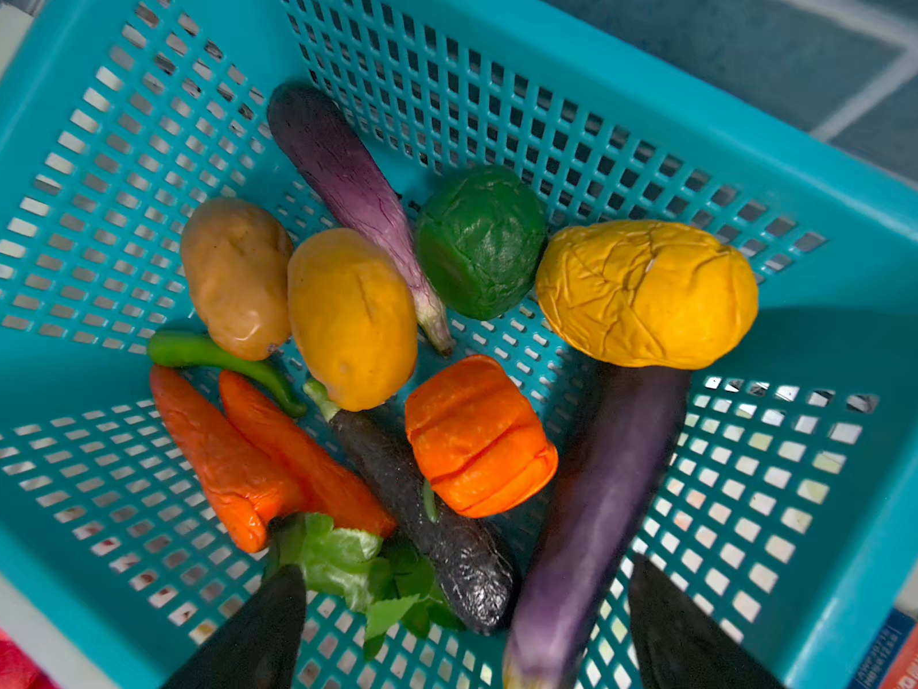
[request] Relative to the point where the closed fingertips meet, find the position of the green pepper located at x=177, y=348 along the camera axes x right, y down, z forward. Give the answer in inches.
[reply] (-6.6, -2.2, 5.4)
